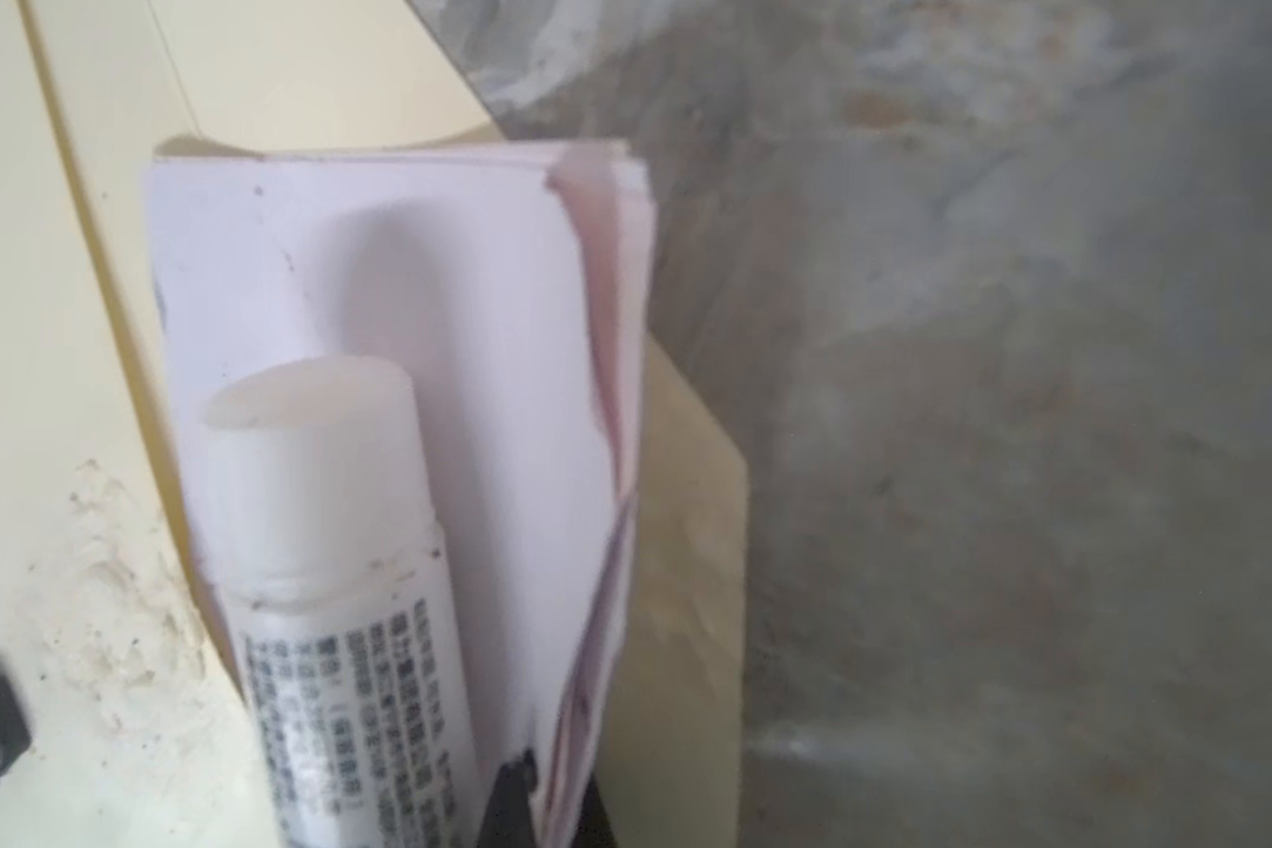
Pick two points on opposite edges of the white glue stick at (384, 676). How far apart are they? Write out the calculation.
Physical span ≈ 2.2 cm
Opposite edges: (249, 705), (460, 661)
Span in pixels = √((460 - 249)² + (705 - 661)²) = 216 px
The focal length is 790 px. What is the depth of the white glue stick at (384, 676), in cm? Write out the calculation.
Depth = focal length · physical span / span in pixels = 790 · 2.2 / 216 = 8.0 cm
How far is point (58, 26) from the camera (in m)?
0.111
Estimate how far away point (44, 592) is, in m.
0.130
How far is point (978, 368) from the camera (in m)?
0.063
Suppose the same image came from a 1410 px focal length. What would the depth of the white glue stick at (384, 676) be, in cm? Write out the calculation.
Depth = focal length · physical span / span in pixels = 1410 · 2.2 / 216 = 14.4 cm
